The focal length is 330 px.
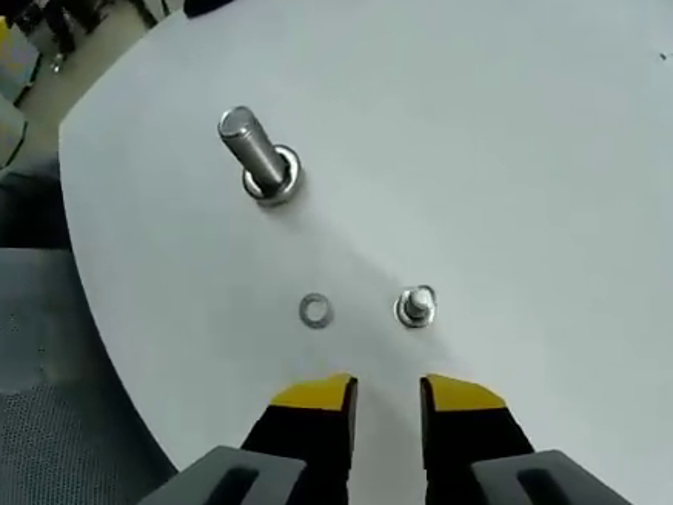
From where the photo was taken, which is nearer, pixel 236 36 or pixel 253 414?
pixel 253 414

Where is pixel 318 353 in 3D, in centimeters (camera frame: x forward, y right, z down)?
(17.0, -1.1, 5.4)

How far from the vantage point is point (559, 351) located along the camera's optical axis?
144mm

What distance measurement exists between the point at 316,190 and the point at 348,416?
0.454 ft

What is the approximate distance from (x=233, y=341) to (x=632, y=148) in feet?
1.03

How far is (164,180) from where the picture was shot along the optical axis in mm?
221

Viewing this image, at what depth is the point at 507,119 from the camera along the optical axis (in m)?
0.18

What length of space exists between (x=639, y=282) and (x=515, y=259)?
0.10 m

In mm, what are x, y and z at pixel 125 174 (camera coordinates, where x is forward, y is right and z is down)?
(234, -186, -63)

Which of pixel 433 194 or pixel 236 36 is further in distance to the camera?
pixel 236 36

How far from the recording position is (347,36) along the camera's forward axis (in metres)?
0.23

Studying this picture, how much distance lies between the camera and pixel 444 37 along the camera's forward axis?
0.21 metres

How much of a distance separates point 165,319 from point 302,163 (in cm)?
13.7

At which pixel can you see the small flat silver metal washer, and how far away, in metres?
[314,313], 0.176 metres

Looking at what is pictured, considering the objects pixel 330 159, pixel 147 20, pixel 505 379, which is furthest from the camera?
pixel 147 20

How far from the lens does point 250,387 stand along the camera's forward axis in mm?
172

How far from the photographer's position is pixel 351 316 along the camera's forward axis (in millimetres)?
171

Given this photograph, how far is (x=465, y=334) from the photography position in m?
0.16
